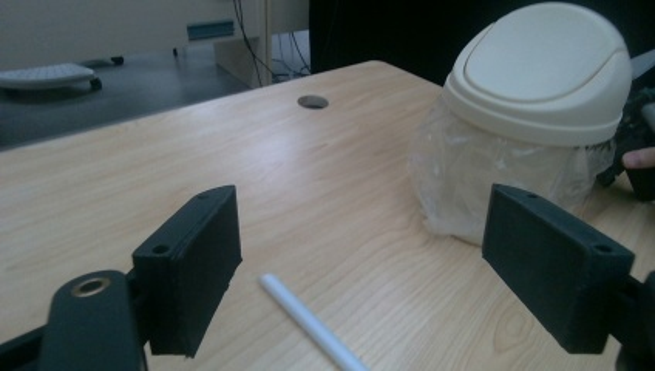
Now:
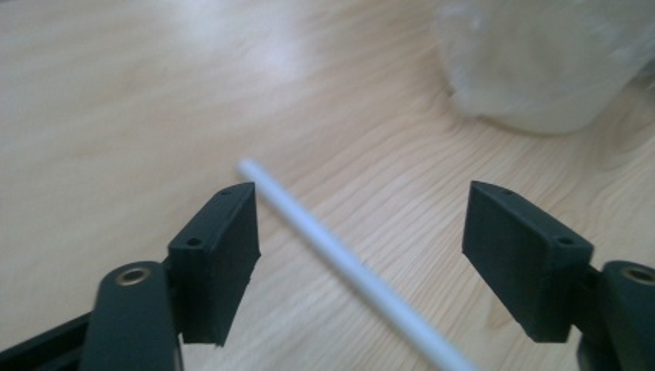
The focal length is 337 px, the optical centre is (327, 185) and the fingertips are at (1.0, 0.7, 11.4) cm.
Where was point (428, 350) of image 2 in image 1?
out of view
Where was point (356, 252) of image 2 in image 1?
[353, 349]
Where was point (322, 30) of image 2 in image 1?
[323, 159]
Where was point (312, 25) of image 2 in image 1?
[316, 155]
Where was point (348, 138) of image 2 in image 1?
[345, 252]
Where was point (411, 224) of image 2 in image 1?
[396, 325]
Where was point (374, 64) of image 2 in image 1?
[365, 188]
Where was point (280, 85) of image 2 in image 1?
[292, 207]
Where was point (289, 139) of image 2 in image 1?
[300, 254]
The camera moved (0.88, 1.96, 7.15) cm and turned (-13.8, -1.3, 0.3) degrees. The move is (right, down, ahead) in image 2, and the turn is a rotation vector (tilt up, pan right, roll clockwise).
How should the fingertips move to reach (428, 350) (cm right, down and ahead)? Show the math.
Same point in image 1: out of view, so can't triangulate
Depth ~ 16.1 cm
Right of the camera = (x - centre x) * depth / focal length = (428 - 327) * 16.1 / 337 = 4.8 cm
Down from the camera = (y - centre y) * depth / focal length = (350 - 185) * 16.1 / 337 = 7.9 cm
Offset = (right, down, depth) - fingertips = (4.8, 7.9, 16.1) - (1.0, 0.7, 11.4) = (3.8, 7.2, 4.7) cm
Between the fingers? no
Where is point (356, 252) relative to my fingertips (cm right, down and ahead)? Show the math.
Same point in image 1: (353, 349)
Lens distortion: small
With the camera's turn undone = (353, 349) rotated by (13.8, 1.3, -0.3) degrees = (359, 258)
Shift in y = 258 - 252 = 6 px, too small to triangulate
Depth ~ 18.8 cm
Right of the camera = (x - centre x) * depth / focal length = (356 - 327) * 18.8 / 337 = 1.6 cm
Down from the camera = (y - centre y) * depth / focal length = (252 - 185) * 18.8 / 337 = 3.7 cm
Offset = (right, down, depth) - fingertips = (1.6, 3.7, 18.8) - (1.0, 0.7, 11.4) = (0.6, 3.0, 7.4) cm
Between the fingers? no
